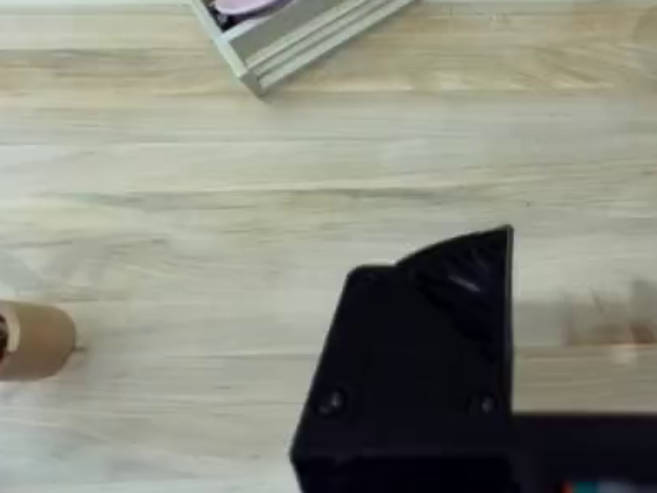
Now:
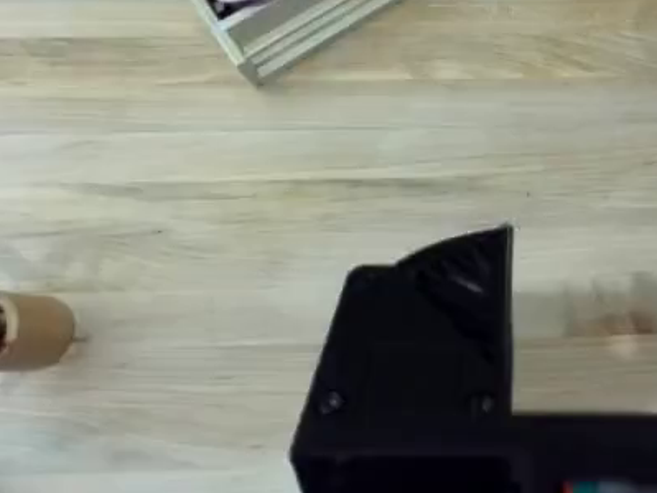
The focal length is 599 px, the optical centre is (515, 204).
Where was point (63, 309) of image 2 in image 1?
[64, 319]
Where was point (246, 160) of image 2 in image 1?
[248, 170]
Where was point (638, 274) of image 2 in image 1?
[638, 283]
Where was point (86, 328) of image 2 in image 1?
[86, 338]
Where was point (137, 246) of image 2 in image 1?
[139, 256]
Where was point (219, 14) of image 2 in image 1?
[222, 25]
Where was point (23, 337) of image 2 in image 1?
[24, 346]
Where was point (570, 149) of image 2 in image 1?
[570, 159]
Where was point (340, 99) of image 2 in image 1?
[341, 110]
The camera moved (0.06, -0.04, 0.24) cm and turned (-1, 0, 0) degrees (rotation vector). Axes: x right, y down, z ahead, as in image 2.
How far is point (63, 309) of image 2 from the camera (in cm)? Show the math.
Same point in image 1: (64, 319)
Lens distortion: small
With the camera's turn undone = (64, 319) rotated by (1, 0, 0) degrees = (65, 308)
Parallax in x = 65 - 63 = 2 px, too small to triangulate
Depth ≈ 48.3 cm
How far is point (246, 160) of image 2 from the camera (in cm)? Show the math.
Same point in image 1: (248, 170)
Lens distortion: small
With the camera's turn undone = (248, 170) rotated by (1, 0, 0) degrees = (248, 160)
Parallax in x = 248 - 246 = 2 px, too small to triangulate
Depth ≈ 52.5 cm
